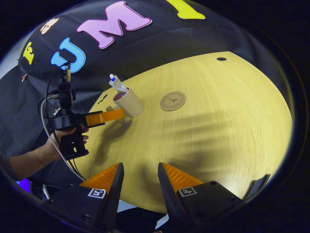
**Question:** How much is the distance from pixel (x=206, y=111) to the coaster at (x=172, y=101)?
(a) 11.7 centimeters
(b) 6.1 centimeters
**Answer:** (a) 11.7 centimeters

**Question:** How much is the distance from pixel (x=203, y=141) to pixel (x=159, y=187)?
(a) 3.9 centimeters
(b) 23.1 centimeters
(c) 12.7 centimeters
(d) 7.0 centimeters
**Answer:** (c) 12.7 centimeters

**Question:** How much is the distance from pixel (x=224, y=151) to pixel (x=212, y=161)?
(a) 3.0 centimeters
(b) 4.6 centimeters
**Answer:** (a) 3.0 centimeters

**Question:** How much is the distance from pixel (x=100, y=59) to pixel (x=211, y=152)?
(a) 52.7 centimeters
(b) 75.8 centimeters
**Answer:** (b) 75.8 centimeters

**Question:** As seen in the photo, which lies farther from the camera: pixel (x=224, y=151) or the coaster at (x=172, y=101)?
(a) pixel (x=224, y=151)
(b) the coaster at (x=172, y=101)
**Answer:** (b) the coaster at (x=172, y=101)

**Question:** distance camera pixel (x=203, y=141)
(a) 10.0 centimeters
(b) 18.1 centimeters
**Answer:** (b) 18.1 centimeters

